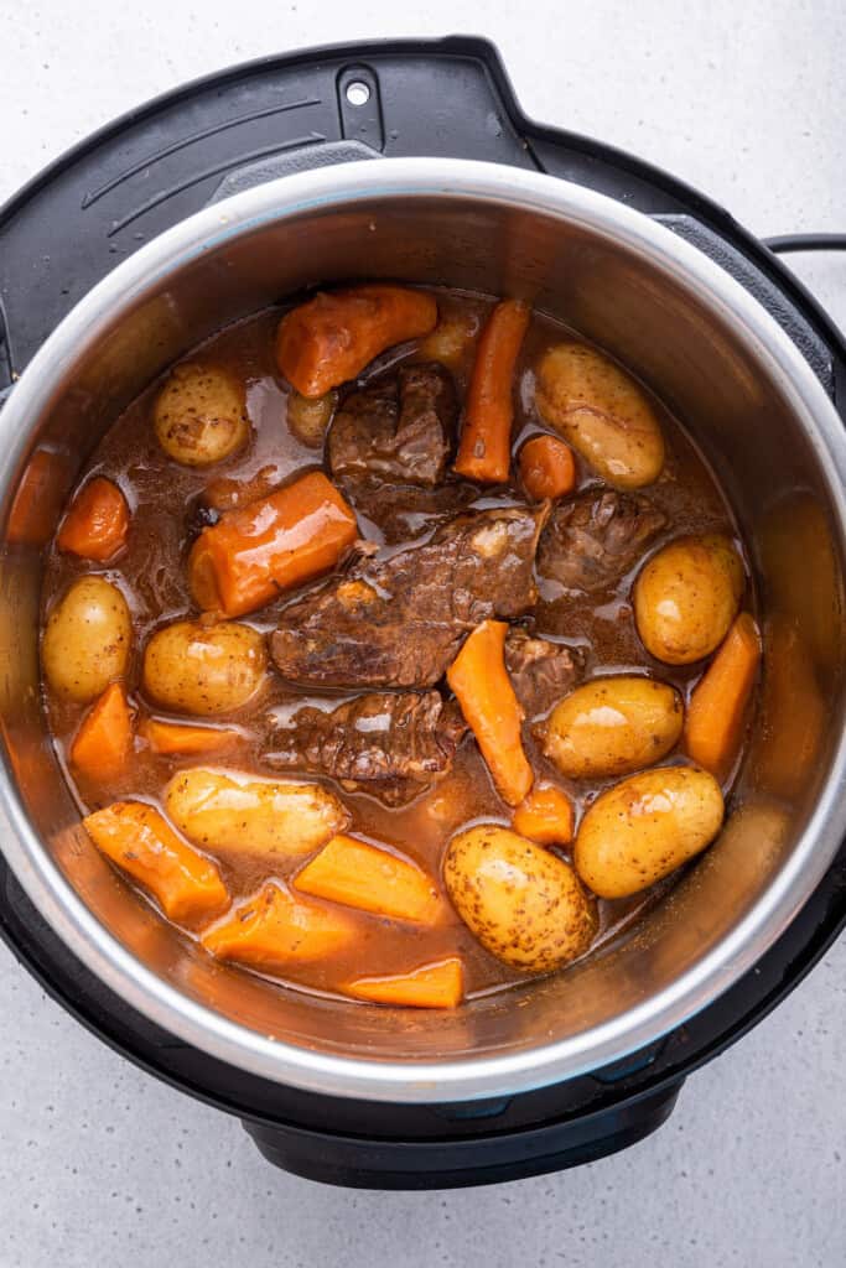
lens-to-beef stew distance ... 0.532 metres
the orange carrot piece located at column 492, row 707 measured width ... 0.017 metres
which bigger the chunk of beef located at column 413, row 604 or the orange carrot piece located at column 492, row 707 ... the chunk of beef
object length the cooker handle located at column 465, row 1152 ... 0.117 metres
